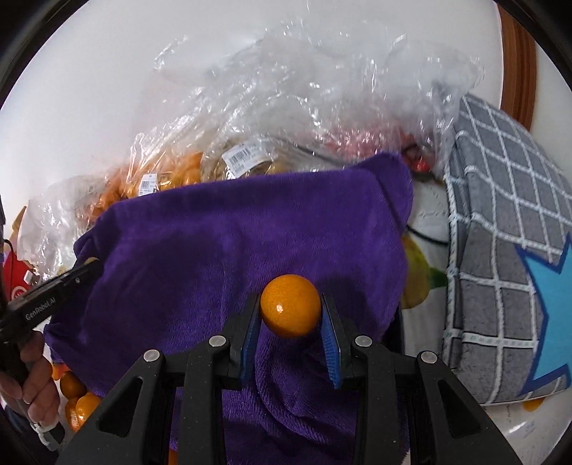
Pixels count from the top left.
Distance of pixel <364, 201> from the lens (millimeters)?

158 millimetres.

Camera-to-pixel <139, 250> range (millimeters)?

208 millimetres.

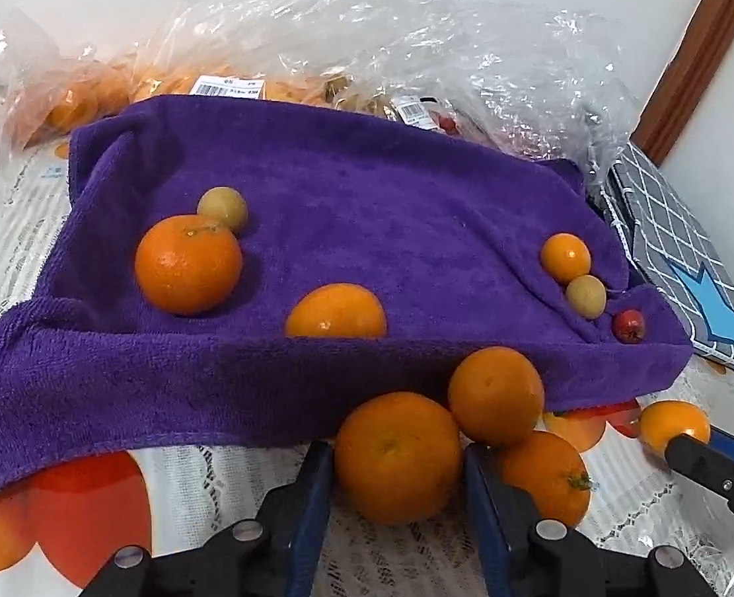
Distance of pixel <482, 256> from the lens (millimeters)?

241 millimetres.

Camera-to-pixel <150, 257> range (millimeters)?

131 millimetres.

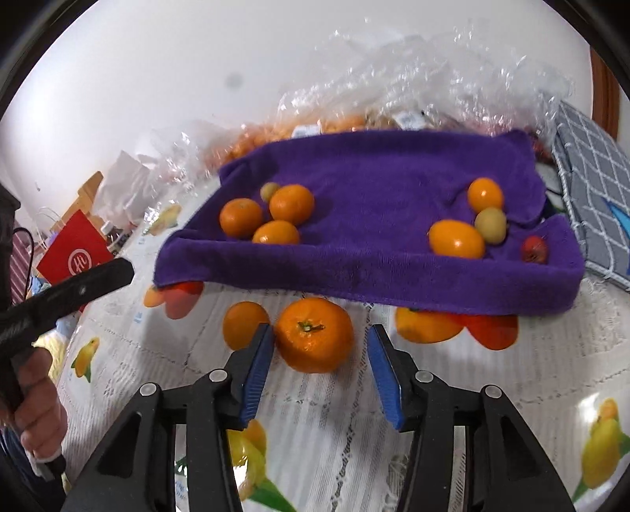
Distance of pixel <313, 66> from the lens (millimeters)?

300 millimetres.

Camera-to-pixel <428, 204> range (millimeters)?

194 millimetres.

